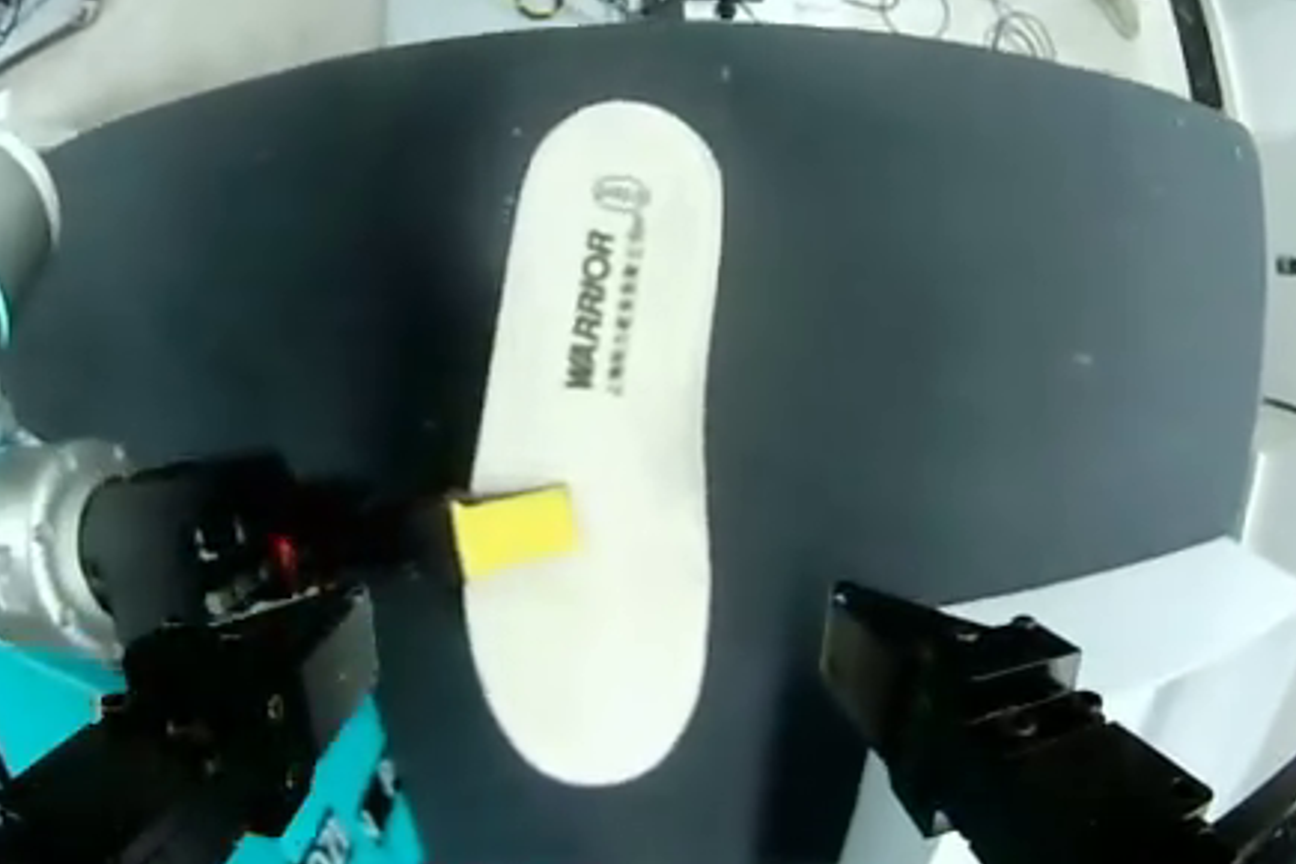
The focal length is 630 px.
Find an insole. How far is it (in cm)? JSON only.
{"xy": [594, 636], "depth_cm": 20.4}
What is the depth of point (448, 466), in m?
0.38
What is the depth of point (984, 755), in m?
0.05
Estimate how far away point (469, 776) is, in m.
0.42
